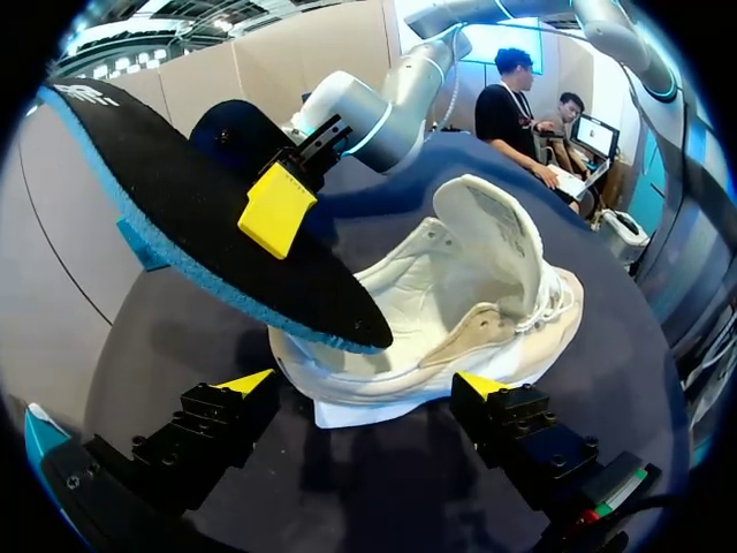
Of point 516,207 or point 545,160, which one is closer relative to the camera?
point 516,207

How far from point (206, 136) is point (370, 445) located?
10.47 inches

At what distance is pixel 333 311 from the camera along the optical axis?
0.274ft

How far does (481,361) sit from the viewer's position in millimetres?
129

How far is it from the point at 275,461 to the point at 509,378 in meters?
0.20

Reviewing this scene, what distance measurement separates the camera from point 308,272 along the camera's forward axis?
9.0 centimetres

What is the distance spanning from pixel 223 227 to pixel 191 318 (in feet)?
0.96

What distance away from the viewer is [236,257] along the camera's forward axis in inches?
2.40

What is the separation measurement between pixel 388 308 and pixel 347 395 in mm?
73

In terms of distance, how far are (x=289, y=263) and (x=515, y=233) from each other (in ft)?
0.31

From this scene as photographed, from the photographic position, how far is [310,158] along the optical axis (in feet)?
0.47

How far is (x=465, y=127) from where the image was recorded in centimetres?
171.5

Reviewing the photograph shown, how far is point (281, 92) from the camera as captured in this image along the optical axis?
1.74m

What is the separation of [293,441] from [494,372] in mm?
169

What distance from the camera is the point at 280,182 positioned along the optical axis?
0.298ft

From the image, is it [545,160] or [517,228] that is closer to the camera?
[517,228]

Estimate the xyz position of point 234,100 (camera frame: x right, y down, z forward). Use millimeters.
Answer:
(-94, -130, 119)

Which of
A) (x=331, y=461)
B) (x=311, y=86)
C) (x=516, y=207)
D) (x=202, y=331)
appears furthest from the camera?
(x=311, y=86)

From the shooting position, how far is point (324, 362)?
122 mm

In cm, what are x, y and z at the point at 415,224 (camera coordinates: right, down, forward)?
(7.6, -8.9, 36.1)

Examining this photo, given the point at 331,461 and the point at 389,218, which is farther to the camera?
the point at 389,218

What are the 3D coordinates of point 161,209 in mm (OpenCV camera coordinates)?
(-52, -19, 44)

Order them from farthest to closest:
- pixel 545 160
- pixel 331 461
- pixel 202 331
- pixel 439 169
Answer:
pixel 545 160 → pixel 439 169 → pixel 202 331 → pixel 331 461
